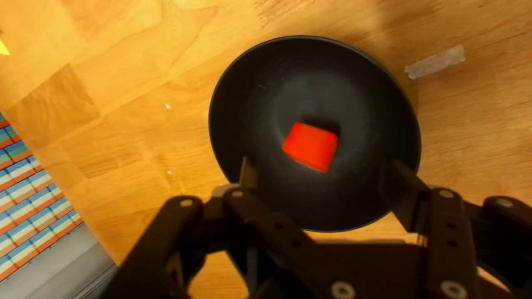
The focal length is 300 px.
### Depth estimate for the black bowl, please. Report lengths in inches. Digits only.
10.7

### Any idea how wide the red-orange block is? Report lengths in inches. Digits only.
1.7

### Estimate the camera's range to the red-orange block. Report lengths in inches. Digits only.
10.0

